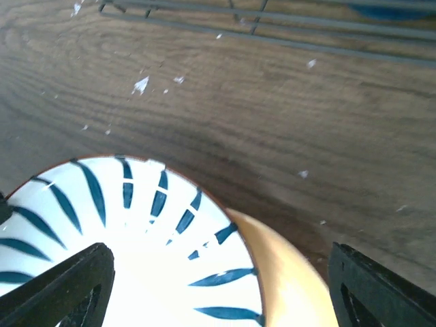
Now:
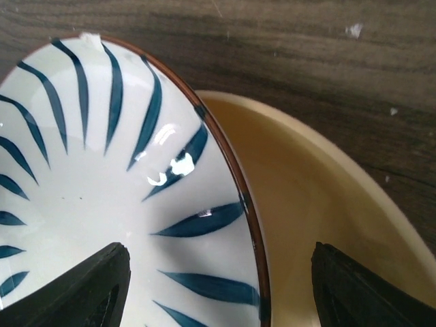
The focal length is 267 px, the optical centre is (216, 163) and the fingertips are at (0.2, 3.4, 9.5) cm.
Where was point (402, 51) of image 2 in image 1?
[327, 190]
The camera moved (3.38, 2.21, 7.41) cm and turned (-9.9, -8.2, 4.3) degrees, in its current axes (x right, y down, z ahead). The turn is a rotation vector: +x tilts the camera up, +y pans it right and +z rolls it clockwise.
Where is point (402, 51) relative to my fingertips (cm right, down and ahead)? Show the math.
Same point in image 1: (327, 190)
Lens distortion: small
Corrected for the turn = (327, 190) rotated by (9.9, 8.2, -4.3) degrees = (375, 133)
Shift in y = 133 - 51 = 82 px
Pixels from centre = 133 - 163 = -30 px
Depth = (focal length × move down - pixels from centre × move ahead) / shift = (267 × 2.21 - (-30) × 7.41) / 82 = (590.07 - (-222.3)) / 82 = 812.37 / 82 = 9.9 cm
Right of the camera = (x - centre x) × depth / focal length = (402 - 216) × 9.9 / 267 = 6.9 cm
Down from the camera = (y - centre y) × depth / focal length = (51 - 163) × 9.9 / 267 = -4.2 cm
From the fingertips = (right, down, depth) - fingertips = (6.9, -4.2, 9.9) - (0.2, 3.4, 9.5) = (6.7, -7.6, 0.4) cm
If I closed now, would that point be between the fingertips? no
